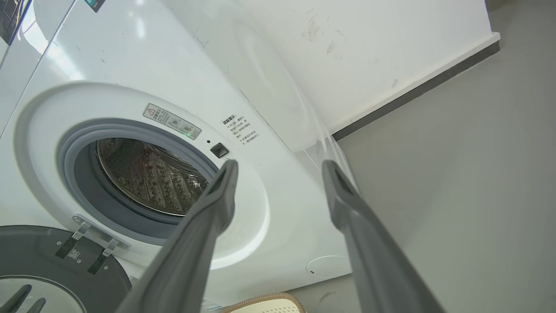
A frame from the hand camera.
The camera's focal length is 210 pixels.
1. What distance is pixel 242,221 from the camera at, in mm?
Approximately 461 millimeters
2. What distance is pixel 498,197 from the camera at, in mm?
Approximately 475 millimeters
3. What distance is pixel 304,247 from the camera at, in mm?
Approximately 471 millimeters
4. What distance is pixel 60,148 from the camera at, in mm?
Approximately 366 millimeters
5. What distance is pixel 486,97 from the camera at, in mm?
Approximately 673 millimeters
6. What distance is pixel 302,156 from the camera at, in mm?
Approximately 369 millimeters
